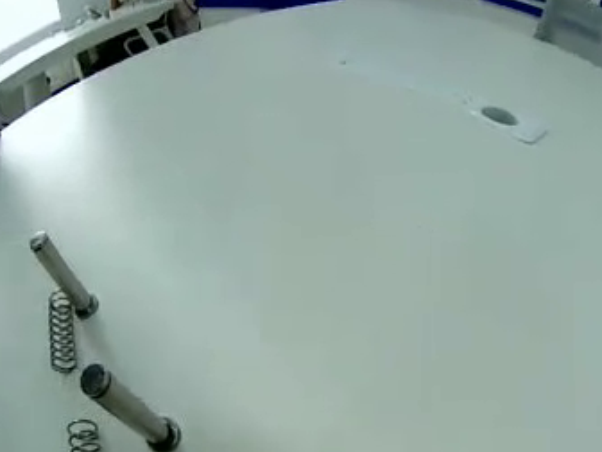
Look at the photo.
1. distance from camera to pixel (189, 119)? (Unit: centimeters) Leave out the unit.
36.7
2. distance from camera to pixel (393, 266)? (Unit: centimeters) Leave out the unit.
19.8
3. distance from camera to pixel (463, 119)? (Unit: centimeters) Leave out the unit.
32.8
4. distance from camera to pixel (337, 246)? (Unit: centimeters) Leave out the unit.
21.2
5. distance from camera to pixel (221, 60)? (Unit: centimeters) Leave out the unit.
52.2
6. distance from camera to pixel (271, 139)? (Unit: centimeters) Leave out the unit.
31.3
